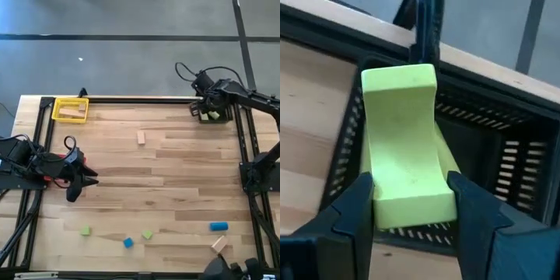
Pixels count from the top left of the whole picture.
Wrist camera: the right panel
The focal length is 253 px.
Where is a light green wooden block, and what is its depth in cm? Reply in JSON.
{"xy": [404, 148], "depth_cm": 10.7}
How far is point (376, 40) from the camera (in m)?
0.192
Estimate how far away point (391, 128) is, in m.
0.107
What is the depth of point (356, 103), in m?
0.161
